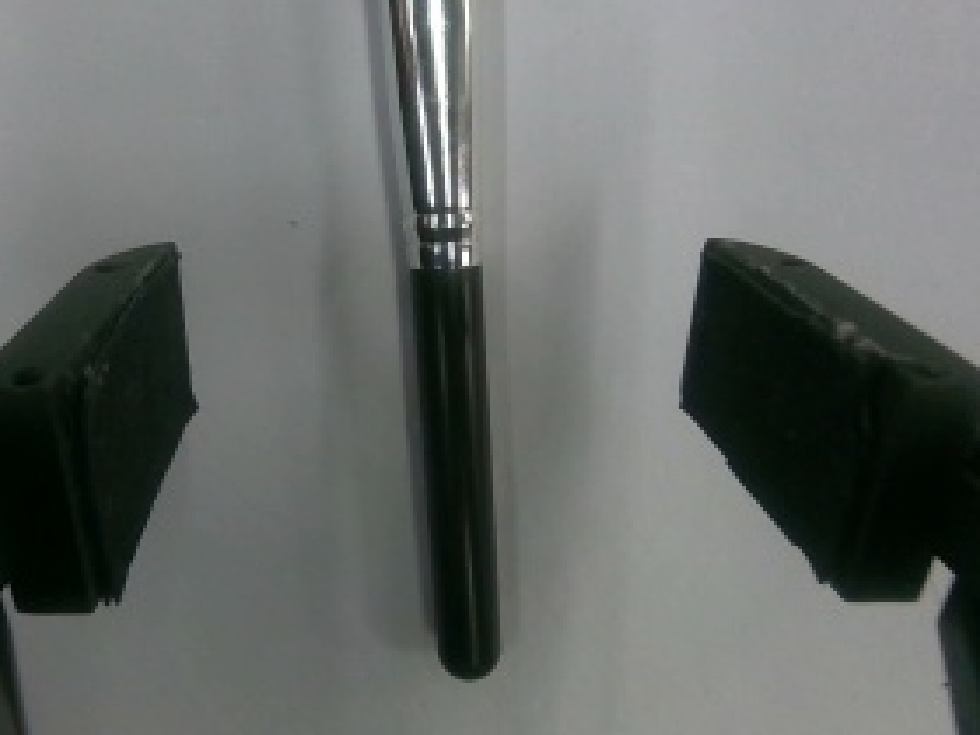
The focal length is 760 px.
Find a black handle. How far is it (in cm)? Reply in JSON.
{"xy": [442, 288], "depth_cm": 12.2}
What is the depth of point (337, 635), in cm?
14.0
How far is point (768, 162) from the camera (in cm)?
12.8
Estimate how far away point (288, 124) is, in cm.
12.5
